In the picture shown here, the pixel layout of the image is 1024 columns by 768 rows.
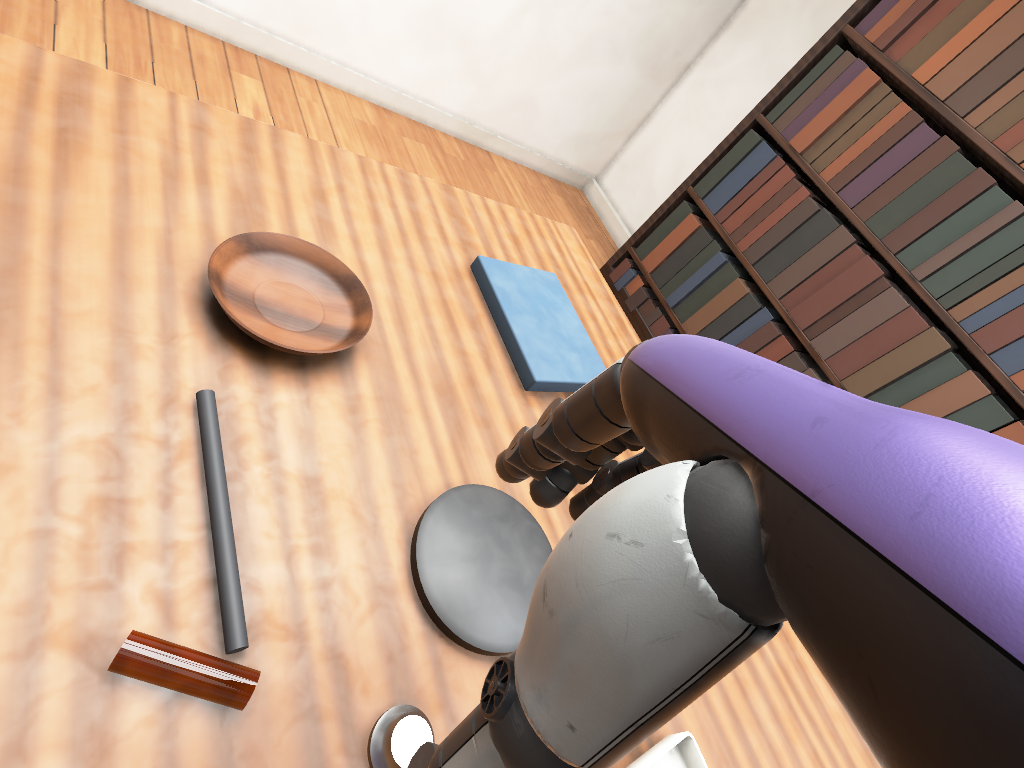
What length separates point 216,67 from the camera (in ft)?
6.694

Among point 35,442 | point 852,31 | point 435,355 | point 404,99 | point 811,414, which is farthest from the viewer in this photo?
point 404,99

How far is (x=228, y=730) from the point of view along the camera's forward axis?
1.209ft

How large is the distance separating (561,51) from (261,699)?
3.153 metres

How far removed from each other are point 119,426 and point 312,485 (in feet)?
0.542

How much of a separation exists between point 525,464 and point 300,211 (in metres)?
0.589

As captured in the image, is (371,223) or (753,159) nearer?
(371,223)

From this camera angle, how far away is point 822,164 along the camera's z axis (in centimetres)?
216.4

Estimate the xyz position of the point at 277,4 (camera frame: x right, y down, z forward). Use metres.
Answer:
(-0.967, -1.565, 2.154)

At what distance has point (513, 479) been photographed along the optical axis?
13.32 inches

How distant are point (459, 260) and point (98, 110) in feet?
1.636

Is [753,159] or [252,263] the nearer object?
[252,263]

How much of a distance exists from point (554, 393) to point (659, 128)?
3.099m

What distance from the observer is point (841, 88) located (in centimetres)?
211.1

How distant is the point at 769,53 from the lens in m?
2.814

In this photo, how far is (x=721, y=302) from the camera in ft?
8.049

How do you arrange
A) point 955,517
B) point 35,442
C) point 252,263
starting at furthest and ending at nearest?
point 252,263 → point 35,442 → point 955,517

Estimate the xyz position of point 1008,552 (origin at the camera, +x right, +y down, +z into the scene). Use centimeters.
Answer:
(6.9, 2.3, 7.3)

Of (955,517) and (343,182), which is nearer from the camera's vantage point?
(955,517)

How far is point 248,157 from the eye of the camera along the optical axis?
0.731m

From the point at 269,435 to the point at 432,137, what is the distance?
8.735 feet

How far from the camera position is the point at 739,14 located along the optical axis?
2.943 meters

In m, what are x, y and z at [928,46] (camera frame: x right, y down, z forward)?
(1.522, -1.233, 1.908)
